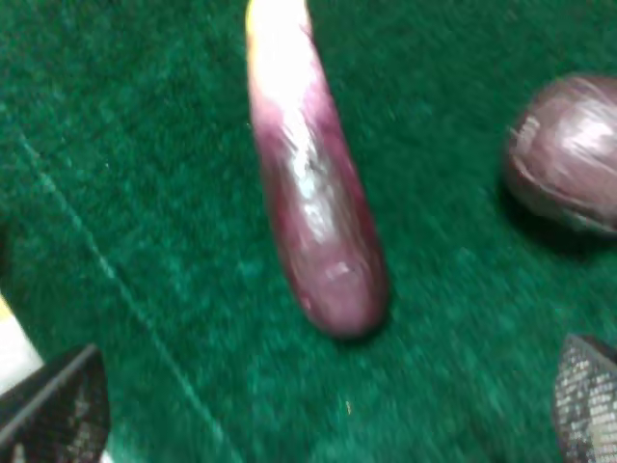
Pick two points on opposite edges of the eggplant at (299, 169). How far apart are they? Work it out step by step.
Real span ≈ 3.7 cm
Endpoints: (262, 181), (349, 155)
Span in pixels = sqrt((349 - 262)^2 + (181 - 155)^2) = 91 px
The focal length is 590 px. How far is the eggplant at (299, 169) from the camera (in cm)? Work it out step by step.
Depth = focal length * real span / span in pixels = 590 * 3.7 / 91 = 24.0 cm
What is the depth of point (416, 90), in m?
0.257
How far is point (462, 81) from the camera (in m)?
0.254
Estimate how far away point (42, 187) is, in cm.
29.1
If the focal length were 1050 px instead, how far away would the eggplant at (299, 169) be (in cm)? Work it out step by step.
Depth = focal length * real span / span in pixels = 1050 * 3.7 / 91 = 42.7 cm
